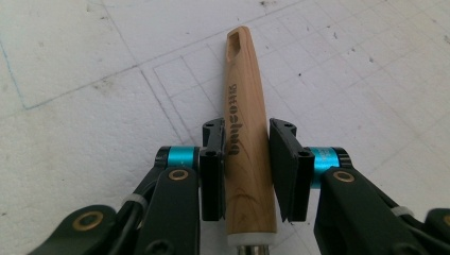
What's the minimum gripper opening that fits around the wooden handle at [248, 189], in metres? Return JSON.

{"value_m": 0.017}

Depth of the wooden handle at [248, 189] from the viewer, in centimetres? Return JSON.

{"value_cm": 8.2}

